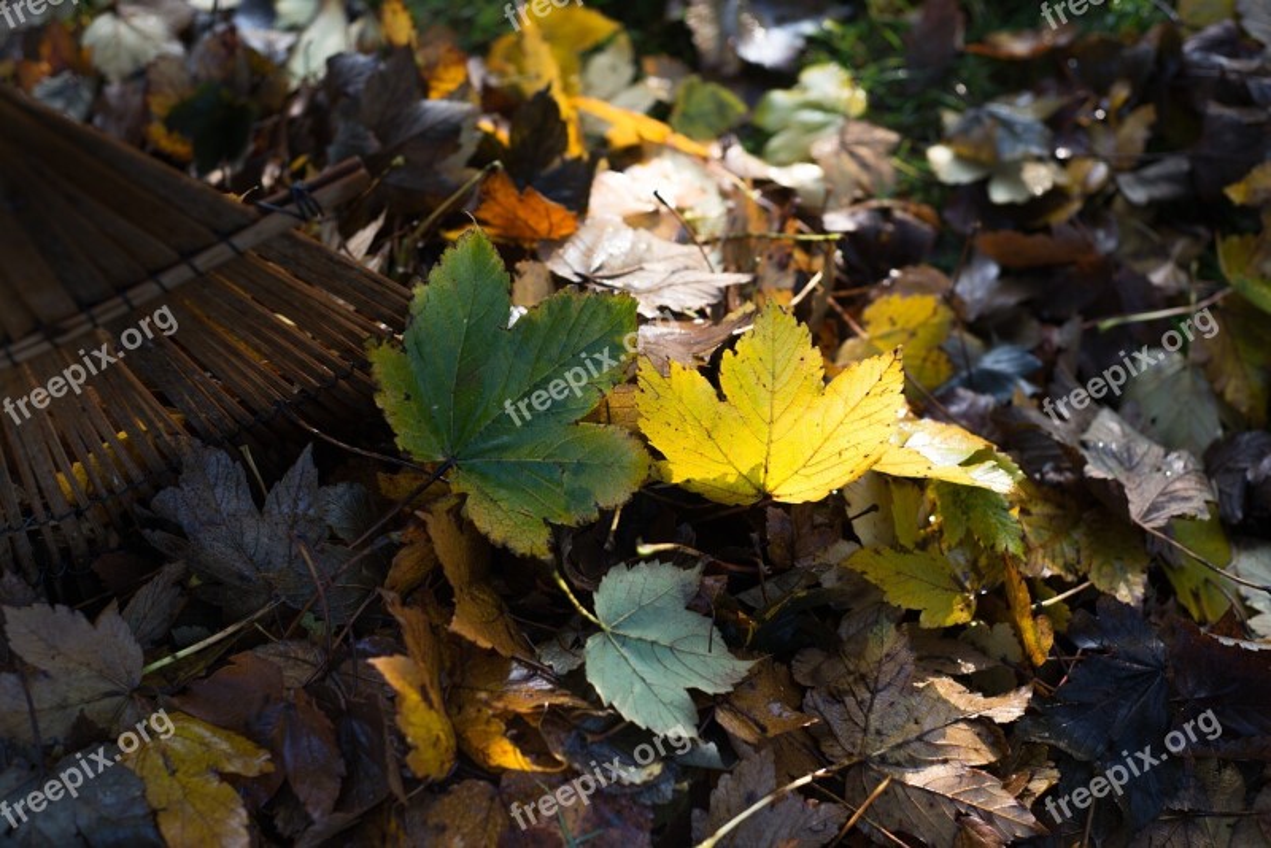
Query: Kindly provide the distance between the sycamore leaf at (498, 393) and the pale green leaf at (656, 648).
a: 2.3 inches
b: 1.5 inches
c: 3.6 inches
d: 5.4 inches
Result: d
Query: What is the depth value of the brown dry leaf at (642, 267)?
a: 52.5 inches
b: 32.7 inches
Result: b
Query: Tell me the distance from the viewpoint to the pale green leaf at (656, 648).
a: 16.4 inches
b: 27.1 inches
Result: b
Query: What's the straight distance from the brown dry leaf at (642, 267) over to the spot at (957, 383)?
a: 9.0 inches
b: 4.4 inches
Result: a
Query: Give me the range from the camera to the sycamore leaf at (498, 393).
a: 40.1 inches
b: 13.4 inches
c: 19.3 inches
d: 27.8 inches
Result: d
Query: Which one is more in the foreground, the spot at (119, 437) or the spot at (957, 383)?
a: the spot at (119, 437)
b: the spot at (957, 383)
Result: a
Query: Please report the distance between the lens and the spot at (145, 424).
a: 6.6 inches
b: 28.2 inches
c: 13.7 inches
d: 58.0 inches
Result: b
